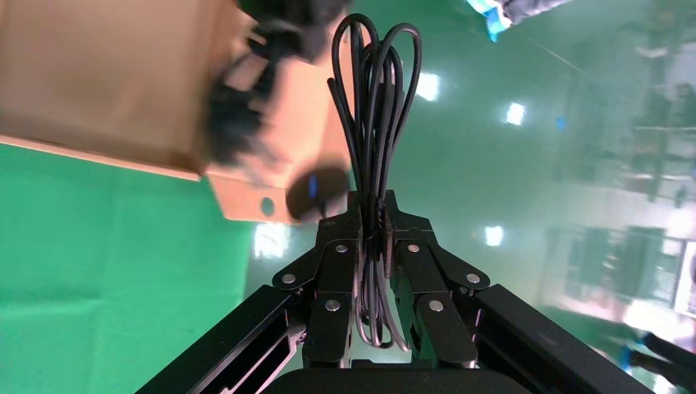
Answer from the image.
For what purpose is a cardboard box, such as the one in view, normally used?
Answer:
Storing or transporting items.
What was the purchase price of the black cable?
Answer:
The price of the cable cannot be determined from the photo.
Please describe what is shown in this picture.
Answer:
A black gripper holds a bundled black cable above a glossy green floor, with an open cardboard box and blurred dark items nearby.
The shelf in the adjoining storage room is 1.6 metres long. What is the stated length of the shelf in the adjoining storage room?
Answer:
1.6 metres.
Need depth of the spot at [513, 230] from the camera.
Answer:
Around 84.6 centimetres
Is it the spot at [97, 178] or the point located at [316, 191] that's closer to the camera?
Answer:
The spot at [97, 178]
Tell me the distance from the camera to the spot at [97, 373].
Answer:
Around 38.5 centimetres
